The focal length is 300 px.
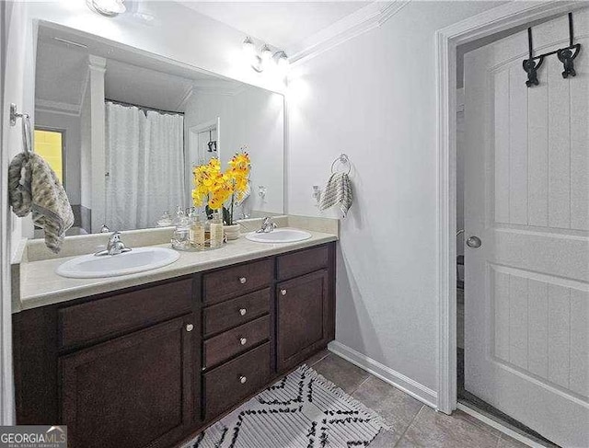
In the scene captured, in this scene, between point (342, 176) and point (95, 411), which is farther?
point (342, 176)

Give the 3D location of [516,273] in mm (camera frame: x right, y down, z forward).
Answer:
(1118, 250, 1506)

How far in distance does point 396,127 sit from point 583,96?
31.6 inches

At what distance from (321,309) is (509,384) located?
3.60 feet

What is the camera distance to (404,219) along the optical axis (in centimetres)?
177

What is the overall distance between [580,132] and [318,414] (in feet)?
5.97

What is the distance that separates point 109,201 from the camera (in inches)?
65.3

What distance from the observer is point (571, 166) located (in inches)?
51.3

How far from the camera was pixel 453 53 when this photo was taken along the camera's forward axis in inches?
61.2

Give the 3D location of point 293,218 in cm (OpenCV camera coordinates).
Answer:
(-1, -5, 248)

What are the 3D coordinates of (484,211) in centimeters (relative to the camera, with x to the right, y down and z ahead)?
(103, -7, 162)

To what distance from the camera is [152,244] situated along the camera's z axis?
5.82 feet

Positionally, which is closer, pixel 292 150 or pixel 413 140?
pixel 413 140

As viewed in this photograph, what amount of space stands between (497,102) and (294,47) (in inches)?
60.5

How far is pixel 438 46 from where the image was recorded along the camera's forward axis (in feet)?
5.09

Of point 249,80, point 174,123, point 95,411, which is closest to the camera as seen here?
point 95,411

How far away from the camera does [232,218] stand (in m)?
2.08

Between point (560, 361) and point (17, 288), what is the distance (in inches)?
84.4

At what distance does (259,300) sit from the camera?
1668mm

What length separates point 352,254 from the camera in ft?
6.81

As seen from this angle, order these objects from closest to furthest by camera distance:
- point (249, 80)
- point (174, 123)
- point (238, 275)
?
1. point (238, 275)
2. point (174, 123)
3. point (249, 80)

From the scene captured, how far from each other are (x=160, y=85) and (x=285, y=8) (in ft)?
3.06

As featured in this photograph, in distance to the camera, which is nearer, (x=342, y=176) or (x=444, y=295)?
(x=444, y=295)
